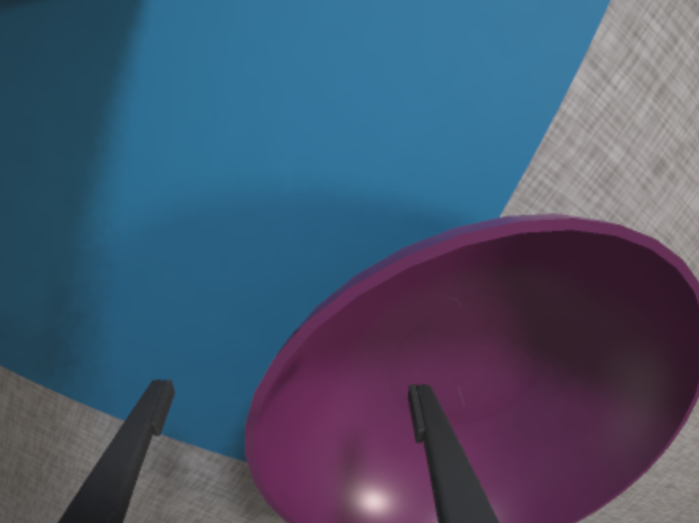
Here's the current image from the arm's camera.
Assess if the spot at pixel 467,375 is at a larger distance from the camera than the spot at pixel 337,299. Yes
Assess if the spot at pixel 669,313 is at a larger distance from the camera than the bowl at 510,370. No
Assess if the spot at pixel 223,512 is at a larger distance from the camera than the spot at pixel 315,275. Yes
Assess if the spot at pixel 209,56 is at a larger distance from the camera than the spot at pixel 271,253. No
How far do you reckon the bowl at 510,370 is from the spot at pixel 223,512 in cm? 16.9 centimeters
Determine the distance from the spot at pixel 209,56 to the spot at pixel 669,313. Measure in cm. 16.9 centimeters
